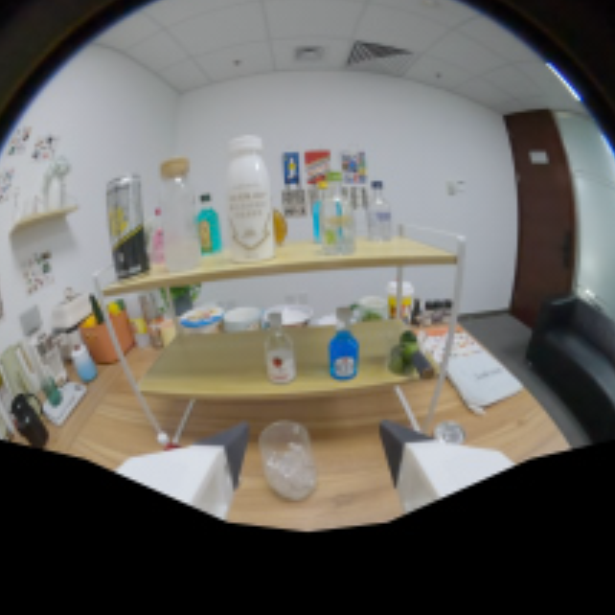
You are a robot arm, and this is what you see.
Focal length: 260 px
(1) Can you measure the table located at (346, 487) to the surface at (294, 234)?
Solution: Somewhere around 192 centimeters.
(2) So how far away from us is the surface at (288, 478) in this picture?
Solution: The camera is 26 centimeters from the surface at (288, 478).
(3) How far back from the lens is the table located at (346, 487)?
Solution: It's about 31 centimeters away.
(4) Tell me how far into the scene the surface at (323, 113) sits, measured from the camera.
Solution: The surface at (323, 113) sits about 164 centimeters away.
